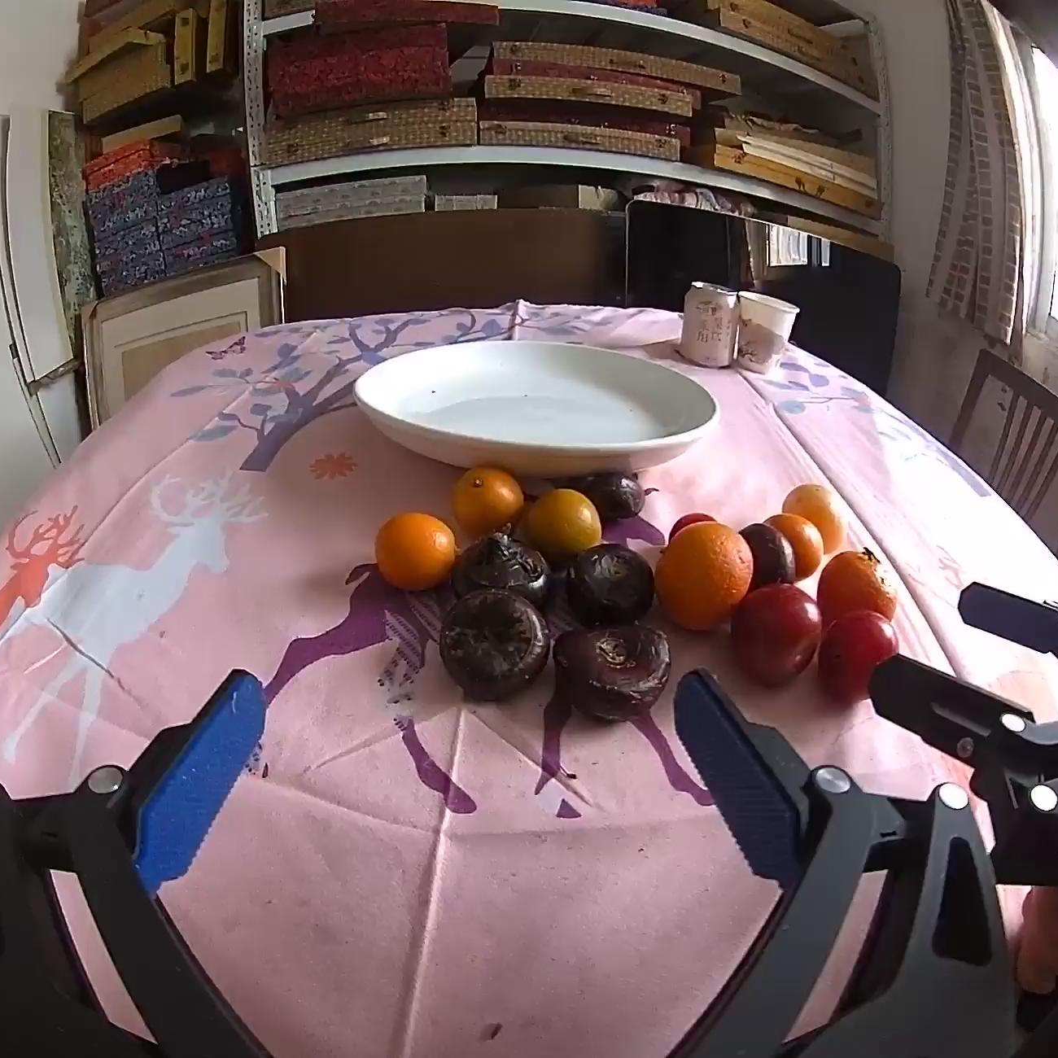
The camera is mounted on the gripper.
**Question:** In the picture, is moving to the deep-orange round fruit @ (703, 570) from the centre a move towards or away from the right edge?
Options: away from | towards
**Answer:** towards

**Question:** Wedging a spacer between the deep-orange round fruit @ (703, 570) and the dark fruit @ (496, 633), should it be placed just left or right of the dark fruit @ (496, 633) in the image?
Options: right | left
**Answer:** right

